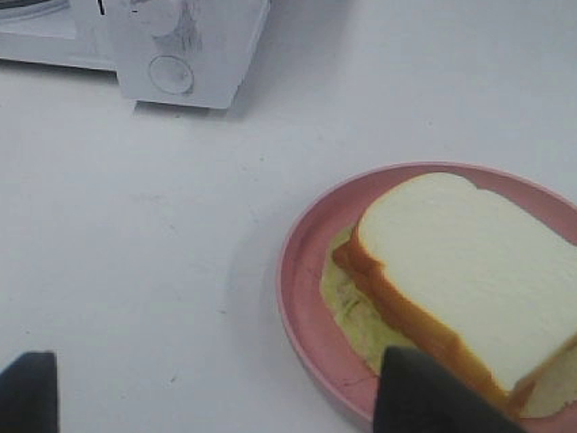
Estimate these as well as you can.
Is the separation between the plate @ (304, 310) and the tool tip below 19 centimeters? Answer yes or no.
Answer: no
